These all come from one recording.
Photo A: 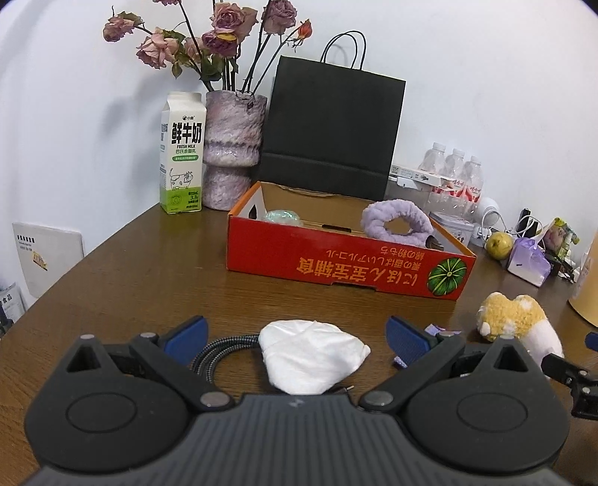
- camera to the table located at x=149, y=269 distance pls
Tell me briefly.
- Looks like 31.4 centimetres.
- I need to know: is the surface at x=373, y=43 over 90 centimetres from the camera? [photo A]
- No.
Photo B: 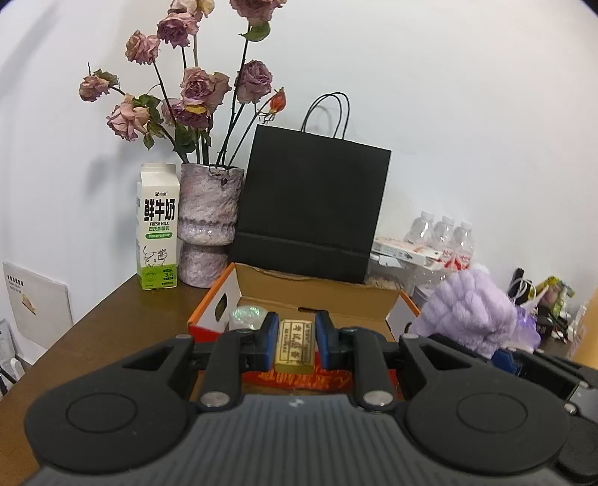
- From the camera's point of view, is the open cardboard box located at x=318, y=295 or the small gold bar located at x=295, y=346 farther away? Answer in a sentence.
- The open cardboard box, it's more distant.
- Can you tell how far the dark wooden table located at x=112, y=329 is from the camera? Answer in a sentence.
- The dark wooden table located at x=112, y=329 sits about 34.1 centimetres away.
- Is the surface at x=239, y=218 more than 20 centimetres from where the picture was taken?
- Yes.
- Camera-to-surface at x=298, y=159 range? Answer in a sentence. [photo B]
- I'd estimate 48.6 centimetres.
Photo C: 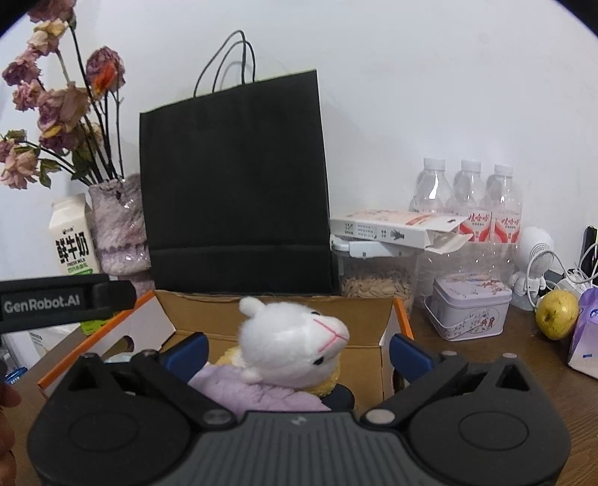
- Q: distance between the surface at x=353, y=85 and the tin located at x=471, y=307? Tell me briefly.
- Straight line: 35.2 centimetres.
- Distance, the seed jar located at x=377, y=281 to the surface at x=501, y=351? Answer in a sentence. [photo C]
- It comes to 19.6 centimetres.
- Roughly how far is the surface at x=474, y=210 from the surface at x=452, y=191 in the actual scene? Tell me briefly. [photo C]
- Around 4.6 centimetres.
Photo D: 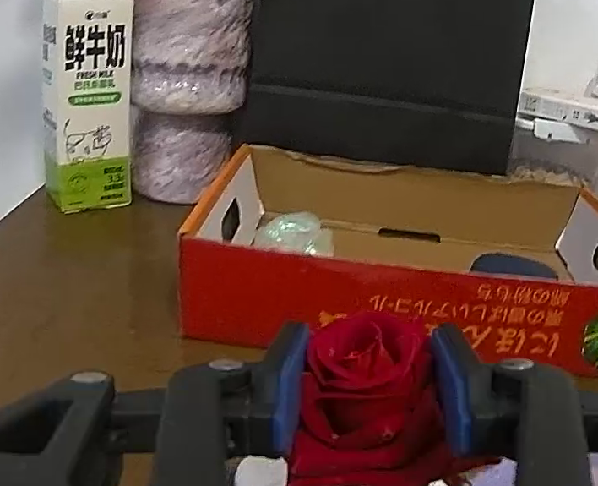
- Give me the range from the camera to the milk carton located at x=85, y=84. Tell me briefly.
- Approximately 53.9 centimetres.
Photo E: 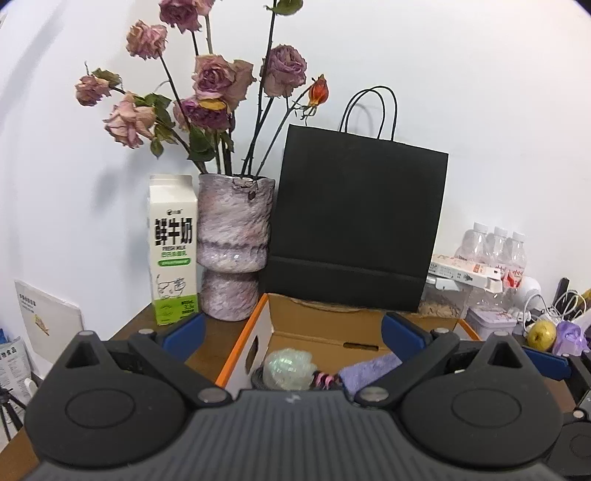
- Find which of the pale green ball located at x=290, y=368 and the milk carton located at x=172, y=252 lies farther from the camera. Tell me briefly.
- The milk carton, by depth.
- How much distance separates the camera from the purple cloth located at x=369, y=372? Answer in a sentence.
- It's roughly 32.9 centimetres from the lens.
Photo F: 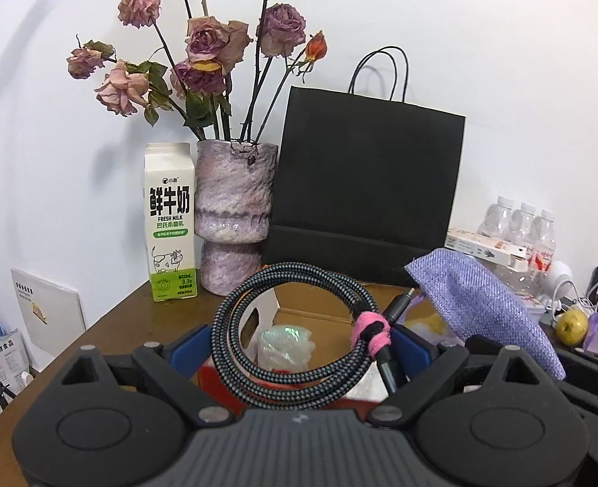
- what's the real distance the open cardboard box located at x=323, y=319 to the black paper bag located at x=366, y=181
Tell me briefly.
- Around 20.7 centimetres, point to point.
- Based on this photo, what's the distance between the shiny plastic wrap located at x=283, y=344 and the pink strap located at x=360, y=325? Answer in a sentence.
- I get 16.1 centimetres.
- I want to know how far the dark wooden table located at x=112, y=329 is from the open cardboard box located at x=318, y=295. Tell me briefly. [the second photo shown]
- Looks like 36.8 centimetres.
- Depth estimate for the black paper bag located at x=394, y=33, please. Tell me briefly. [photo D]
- Somewhere near 55.6 centimetres.
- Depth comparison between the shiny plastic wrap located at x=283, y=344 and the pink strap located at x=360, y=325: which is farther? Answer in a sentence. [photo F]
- The shiny plastic wrap lies farther out.
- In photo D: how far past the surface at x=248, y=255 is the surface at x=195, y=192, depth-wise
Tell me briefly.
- Around 25.3 centimetres, I think.
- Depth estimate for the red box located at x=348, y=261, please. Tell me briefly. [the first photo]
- Depth: 33.1 centimetres.
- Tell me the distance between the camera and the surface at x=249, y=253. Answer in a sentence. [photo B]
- The depth is 52.2 centimetres.
